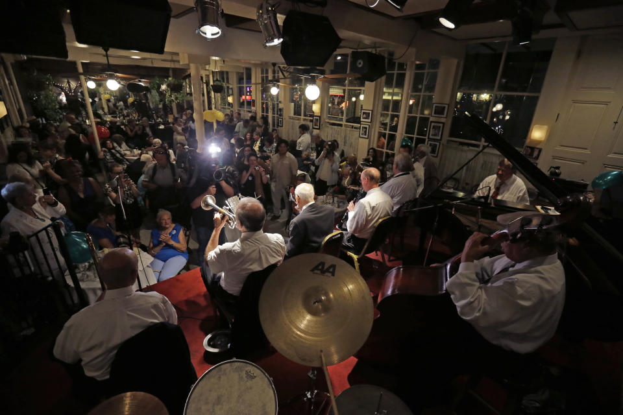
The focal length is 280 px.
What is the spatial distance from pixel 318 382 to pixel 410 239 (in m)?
3.13

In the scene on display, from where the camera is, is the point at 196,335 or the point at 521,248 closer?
the point at 521,248

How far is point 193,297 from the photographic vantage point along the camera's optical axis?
3234mm

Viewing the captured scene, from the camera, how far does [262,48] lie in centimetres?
685

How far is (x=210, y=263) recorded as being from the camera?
2.29 m

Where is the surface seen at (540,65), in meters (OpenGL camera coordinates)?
(4.89, 3.02, -5.93)

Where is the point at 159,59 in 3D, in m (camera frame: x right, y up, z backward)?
(-7.39, 7.17, -13.51)

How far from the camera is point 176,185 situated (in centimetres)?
451

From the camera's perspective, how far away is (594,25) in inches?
180

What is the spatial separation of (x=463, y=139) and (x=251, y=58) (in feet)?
18.8

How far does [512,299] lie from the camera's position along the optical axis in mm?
1585

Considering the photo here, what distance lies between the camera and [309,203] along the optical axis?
3037 mm

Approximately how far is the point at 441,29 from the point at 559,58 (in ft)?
7.62

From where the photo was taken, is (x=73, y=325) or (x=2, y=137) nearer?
(x=73, y=325)

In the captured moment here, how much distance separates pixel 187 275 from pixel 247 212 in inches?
75.1

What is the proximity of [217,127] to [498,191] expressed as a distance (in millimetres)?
9366

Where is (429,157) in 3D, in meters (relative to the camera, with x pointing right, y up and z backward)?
(2.31, 0.97, -5.43)

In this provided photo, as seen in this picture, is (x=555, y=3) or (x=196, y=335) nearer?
(x=196, y=335)

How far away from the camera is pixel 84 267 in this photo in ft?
9.31

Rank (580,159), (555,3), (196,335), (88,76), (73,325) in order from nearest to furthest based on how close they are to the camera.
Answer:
(73,325) < (196,335) < (555,3) < (580,159) < (88,76)

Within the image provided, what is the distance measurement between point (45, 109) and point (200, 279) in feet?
37.4

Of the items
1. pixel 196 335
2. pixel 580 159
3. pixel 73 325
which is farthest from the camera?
pixel 580 159

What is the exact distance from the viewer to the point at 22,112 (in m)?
9.07
